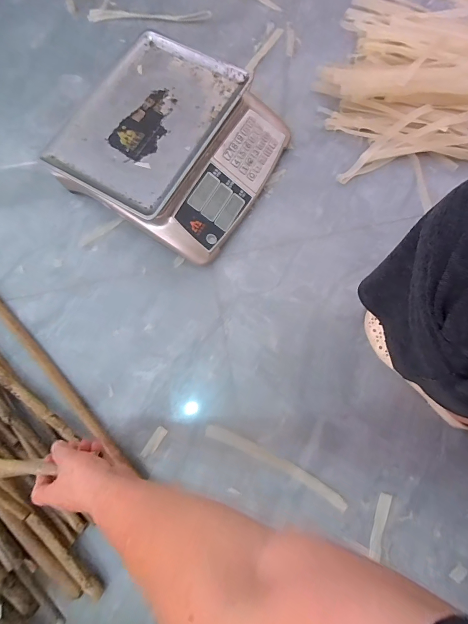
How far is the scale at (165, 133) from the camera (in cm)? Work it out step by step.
Edge pixels: (93, 92), (262, 192)
Real size ≈ 37.7 cm
Size in the image = sqrt((262 - 93)^2 + (192 - 92)^2) = 196 px
Focal length ≈ 330 px
Distance = focal length * real size / size in the image = 330 * 37.7 / 196 = 63.5 cm
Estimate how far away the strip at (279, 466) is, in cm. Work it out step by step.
Edge pixels: (206, 426), (347, 504)
Real size ≈ 26.1 cm
Size in the image = sqrt((347 - 206)^2 + (504 - 426)^2) = 161 px
Distance = focal length * real size / size in the image = 330 * 26.1 / 161 = 53.5 cm
